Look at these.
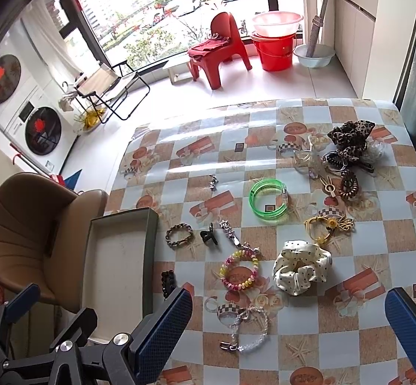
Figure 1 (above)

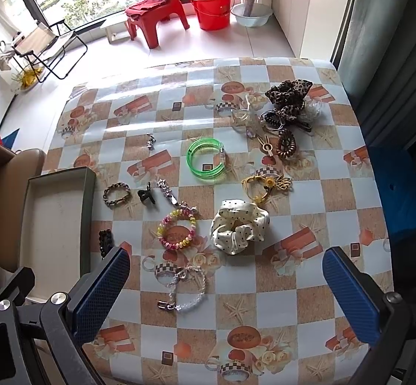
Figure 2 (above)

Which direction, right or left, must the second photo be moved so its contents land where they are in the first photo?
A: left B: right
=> B
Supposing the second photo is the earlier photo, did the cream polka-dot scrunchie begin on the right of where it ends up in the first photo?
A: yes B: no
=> B
